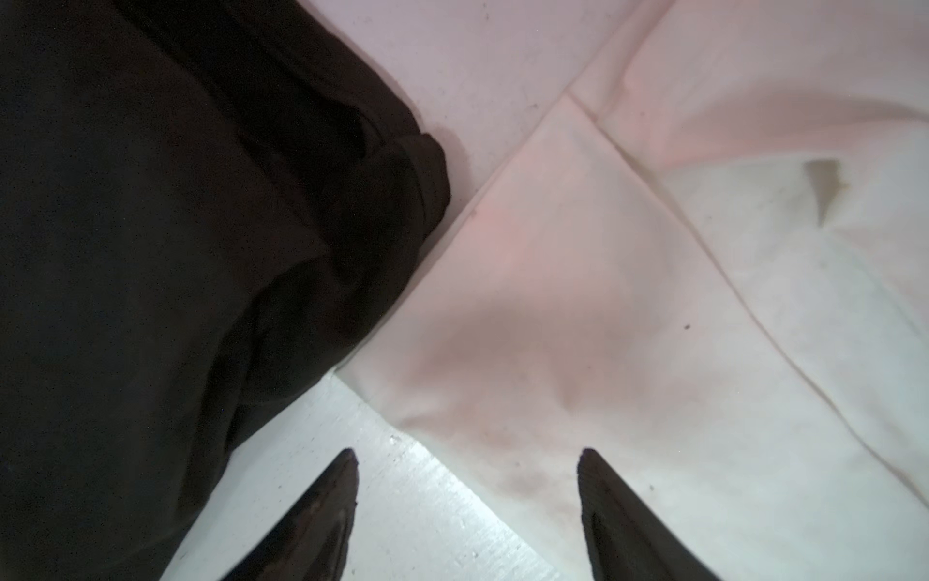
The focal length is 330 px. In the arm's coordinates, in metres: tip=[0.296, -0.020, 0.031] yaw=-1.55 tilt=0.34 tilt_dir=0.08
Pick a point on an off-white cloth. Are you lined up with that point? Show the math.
Off-white cloth: at (579, 311)
Going straight down, the gripper lands at: (463, 425)
Error right in the image ~ 0.039 m
Error up in the image ~ 0.040 m
Image right, in the arm's axes = (cos(yaw), sin(yaw)) = (cos(-1.55), sin(-1.55)) = (0.021, -1.000)
Image up, in the arm's axes = (-sin(yaw), cos(yaw)) = (1.000, 0.021)
Move = error right * image right + error up * image up = 0.039 * (0.021, -1.000) + 0.040 * (1.000, 0.021) = (0.041, -0.038) m
Target = tip + move = (0.296, -0.020) + (0.041, -0.038) = (0.337, -0.058) m
Distance to move = sqrt(0.041**2 + (-0.038)**2) = 0.056 m
Lined up (within 0.02 m)? 0.056 >= 0.02, so no
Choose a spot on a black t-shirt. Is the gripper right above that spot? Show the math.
Black t-shirt: at (151, 252)
Going straight down, the gripper lands at: (463, 425)
Error right in the image ~ -0.053 m
Error up in the image ~ 0.060 m
Image right, in the arm's axes = (cos(yaw), sin(yaw)) = (cos(-1.55), sin(-1.55)) = (0.021, -1.000)
Image up, in the arm's axes = (-sin(yaw), cos(yaw)) = (1.000, 0.021)
Move = error right * image right + error up * image up = -0.053 * (0.021, -1.000) + 0.060 * (1.000, 0.021) = (0.059, 0.054) m
Target = tip + move = (0.296, -0.020) + (0.059, 0.054) = (0.355, 0.034) m
Distance to move = sqrt(0.059**2 + 0.054**2) = 0.080 m
Lined up (within 0.02 m)? 0.080 >= 0.02, so no
